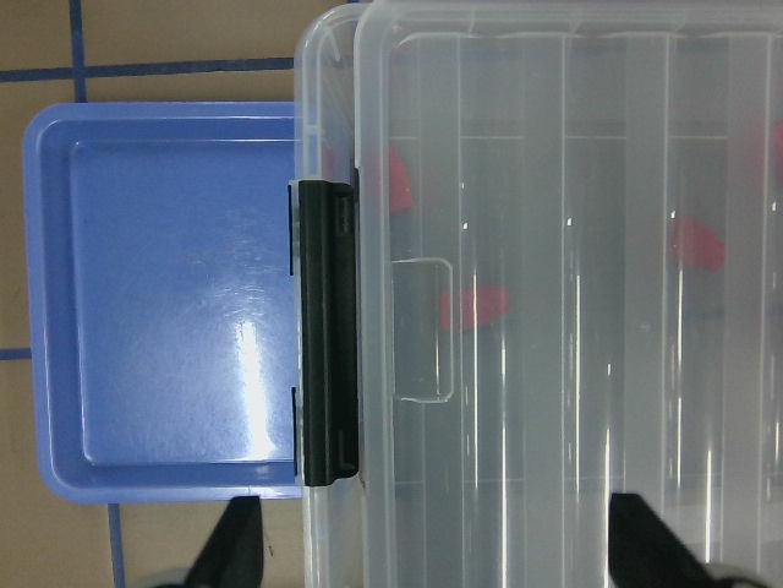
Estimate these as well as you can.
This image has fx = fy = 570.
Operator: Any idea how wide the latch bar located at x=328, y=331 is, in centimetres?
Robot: around 3.4 cm
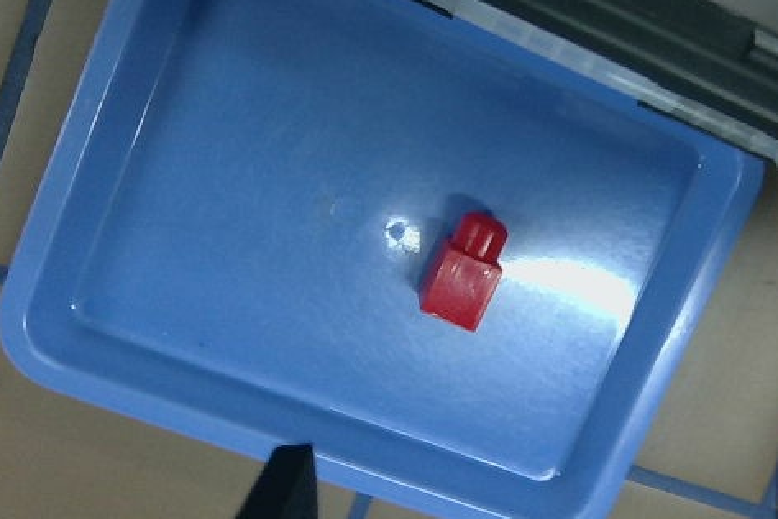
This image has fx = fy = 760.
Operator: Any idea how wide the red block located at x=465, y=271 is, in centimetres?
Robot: around 3.6 cm
